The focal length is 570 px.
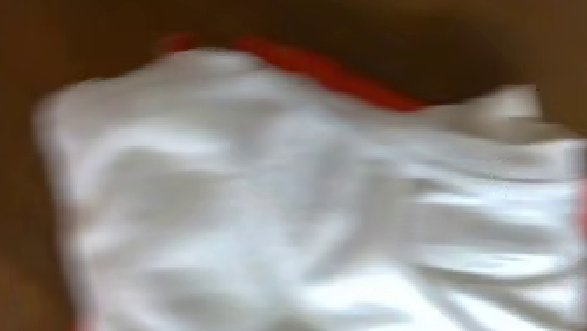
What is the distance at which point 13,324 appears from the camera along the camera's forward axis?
0.853 ft

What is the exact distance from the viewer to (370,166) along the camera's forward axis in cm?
19.6

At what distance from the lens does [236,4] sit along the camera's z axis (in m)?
0.272

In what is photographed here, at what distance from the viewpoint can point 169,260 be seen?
7.79 inches

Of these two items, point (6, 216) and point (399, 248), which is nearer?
point (399, 248)

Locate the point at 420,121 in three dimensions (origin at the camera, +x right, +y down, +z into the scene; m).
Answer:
(0.047, -0.016, 0.203)

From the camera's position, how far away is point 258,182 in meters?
0.196

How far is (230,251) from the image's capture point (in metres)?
0.195

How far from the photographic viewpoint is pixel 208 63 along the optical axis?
8.29 inches

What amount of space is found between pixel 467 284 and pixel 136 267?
113 mm

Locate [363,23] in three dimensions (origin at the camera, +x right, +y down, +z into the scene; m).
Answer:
(0.033, -0.067, 0.268)

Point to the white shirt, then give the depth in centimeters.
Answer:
[326, 265], 18.8 centimeters

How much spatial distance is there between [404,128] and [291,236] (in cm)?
5.6

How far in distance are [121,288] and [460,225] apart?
0.393 ft

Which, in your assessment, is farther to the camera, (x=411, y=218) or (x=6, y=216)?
(x=6, y=216)

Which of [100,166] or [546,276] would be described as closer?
[546,276]

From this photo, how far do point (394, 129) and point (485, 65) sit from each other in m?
0.090

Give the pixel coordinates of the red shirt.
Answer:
(305, 70)

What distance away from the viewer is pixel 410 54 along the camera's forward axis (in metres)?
0.265
